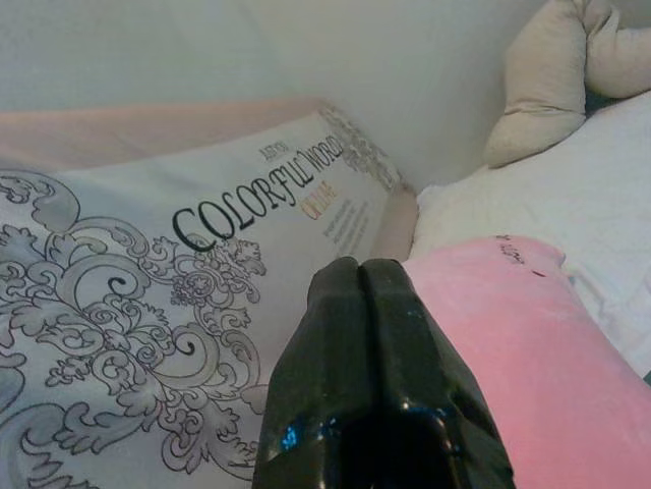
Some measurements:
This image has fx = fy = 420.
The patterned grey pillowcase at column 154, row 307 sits 36.7 cm from the camera.
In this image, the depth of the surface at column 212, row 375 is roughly 36.7 cm.
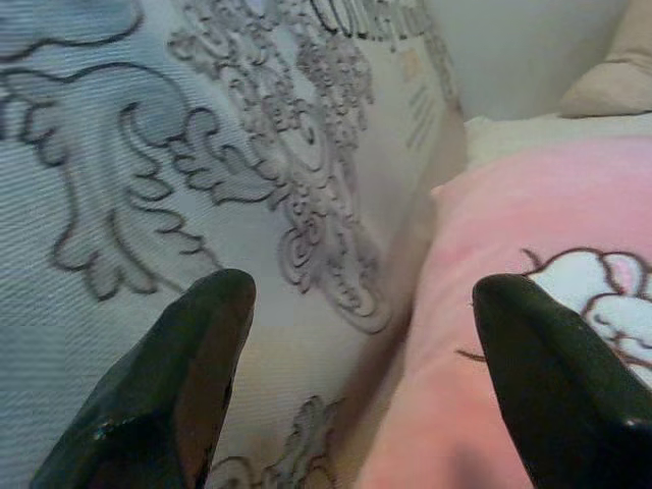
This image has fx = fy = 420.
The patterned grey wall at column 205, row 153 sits 15.4 cm from the camera.
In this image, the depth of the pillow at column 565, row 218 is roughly 20.7 cm.
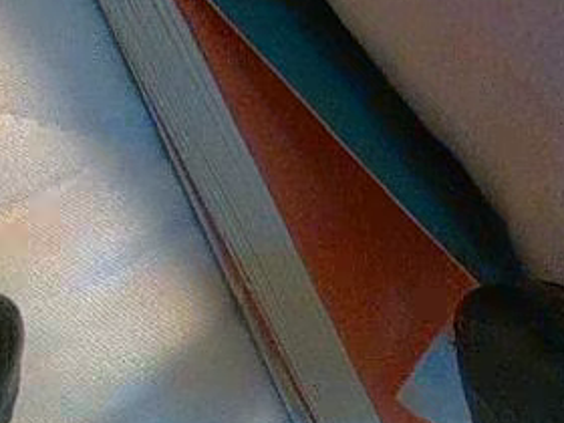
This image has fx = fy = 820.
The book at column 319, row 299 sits 11.8 cm from the camera.
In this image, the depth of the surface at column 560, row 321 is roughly 8.8 cm.
